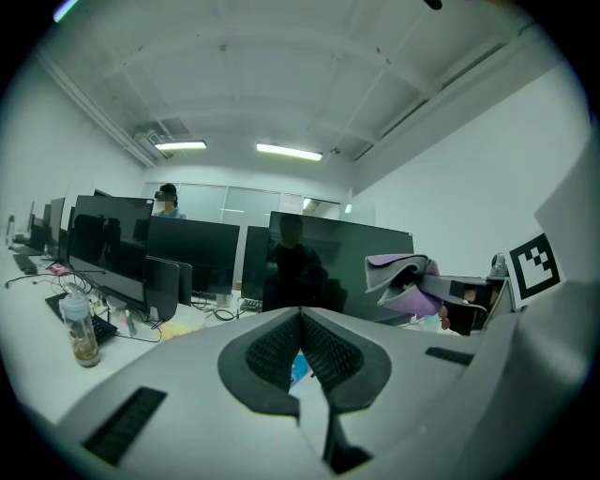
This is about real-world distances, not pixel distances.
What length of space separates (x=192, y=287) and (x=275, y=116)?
322.4cm

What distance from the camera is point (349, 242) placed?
1.546 feet

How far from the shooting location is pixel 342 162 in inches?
139.88

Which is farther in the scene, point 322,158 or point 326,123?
point 322,158

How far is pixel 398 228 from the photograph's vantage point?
6.405 ft

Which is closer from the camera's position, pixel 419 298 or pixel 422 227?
pixel 419 298

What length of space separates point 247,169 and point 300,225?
3.324 m

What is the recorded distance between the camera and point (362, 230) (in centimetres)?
49.6

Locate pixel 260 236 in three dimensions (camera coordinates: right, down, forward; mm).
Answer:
(-213, -9, 735)

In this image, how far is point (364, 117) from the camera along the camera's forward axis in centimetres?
224.3

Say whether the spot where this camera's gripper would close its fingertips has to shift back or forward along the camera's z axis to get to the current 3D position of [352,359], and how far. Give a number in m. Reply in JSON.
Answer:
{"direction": "back", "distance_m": 0.054}

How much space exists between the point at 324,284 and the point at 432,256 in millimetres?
1788

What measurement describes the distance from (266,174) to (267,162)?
33.4cm

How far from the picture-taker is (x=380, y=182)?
2.503 m

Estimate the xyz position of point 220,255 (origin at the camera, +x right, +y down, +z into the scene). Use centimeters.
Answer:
(-43.2, 9.3, 71.1)

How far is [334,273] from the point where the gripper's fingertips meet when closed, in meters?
0.345

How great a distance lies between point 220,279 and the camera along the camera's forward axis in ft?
2.287

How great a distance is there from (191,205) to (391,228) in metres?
4.109

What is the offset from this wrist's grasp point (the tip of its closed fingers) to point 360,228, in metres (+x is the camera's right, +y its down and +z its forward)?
(0.211, -0.090, 0.385)

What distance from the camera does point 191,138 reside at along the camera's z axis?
8.748 ft

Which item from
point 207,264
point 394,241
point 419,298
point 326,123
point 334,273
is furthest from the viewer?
point 326,123

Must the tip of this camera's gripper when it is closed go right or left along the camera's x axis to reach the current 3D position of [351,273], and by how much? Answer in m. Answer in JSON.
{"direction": "right", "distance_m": 0.160}

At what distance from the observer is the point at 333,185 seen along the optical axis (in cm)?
345.8

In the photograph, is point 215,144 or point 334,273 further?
point 215,144

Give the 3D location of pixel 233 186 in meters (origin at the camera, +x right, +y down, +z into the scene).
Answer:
(-1.529, -1.204, 2.994)

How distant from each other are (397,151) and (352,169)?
157.9cm

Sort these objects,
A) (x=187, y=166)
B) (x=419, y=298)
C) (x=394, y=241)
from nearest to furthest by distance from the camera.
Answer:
(x=419, y=298), (x=394, y=241), (x=187, y=166)
